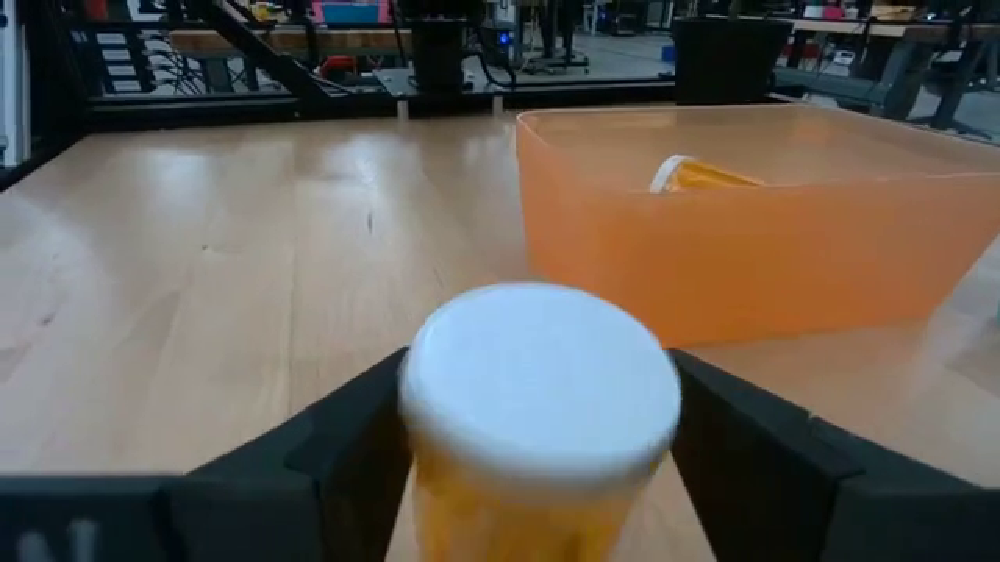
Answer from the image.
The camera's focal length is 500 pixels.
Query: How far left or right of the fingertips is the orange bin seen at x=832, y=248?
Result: Right: 11.3 cm
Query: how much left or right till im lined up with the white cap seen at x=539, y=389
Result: Left: 0.5 cm
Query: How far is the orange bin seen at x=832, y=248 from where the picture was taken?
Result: Around 18.7 cm
